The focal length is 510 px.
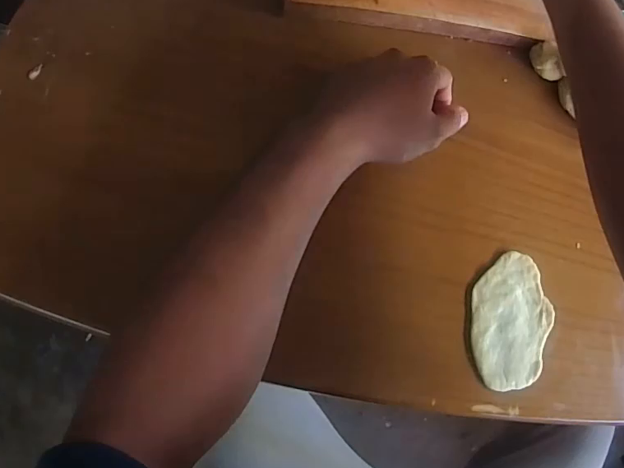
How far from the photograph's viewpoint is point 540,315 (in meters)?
0.400

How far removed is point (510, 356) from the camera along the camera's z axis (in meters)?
0.382

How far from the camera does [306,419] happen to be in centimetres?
57.1

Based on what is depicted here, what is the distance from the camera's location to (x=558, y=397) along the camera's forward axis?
1.272 feet

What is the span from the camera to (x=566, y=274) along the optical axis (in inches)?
16.58

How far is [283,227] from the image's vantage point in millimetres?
299

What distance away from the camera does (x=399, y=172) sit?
424 millimetres

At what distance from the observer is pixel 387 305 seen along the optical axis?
0.387 m

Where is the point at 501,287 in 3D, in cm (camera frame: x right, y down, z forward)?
(15.6, 4.6, 40.0)

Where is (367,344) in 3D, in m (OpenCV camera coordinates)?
(0.041, 0.084, 0.378)

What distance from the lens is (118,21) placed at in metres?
0.396
